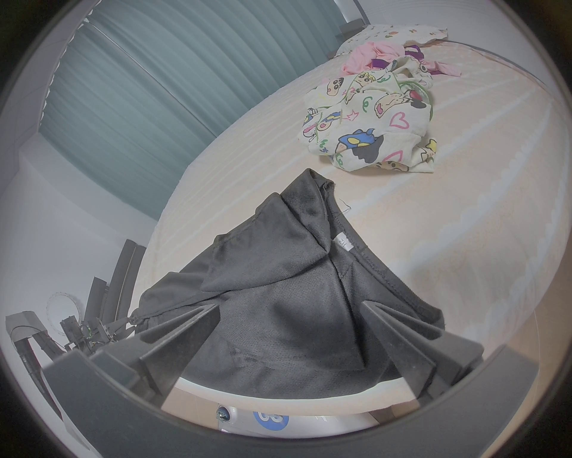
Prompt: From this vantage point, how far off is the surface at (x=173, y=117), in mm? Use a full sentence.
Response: The surface at (x=173, y=117) is at a depth of 1089 mm.

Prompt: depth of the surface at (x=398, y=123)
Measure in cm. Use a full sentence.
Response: From the lens, the surface at (x=398, y=123) is about 10.5 cm away.

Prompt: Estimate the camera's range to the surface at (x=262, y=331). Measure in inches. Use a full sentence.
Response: Measured from the camera, the surface at (x=262, y=331) is 4.7 in away.

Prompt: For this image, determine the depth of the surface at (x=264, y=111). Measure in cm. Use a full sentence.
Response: The surface at (x=264, y=111) has a depth from the camera of 63.5 cm.

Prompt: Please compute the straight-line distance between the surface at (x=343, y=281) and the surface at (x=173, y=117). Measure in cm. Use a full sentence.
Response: The real-world distance between the surface at (x=343, y=281) and the surface at (x=173, y=117) is approximately 187.8 cm.

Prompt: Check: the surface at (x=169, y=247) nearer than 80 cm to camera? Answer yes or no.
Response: Yes.

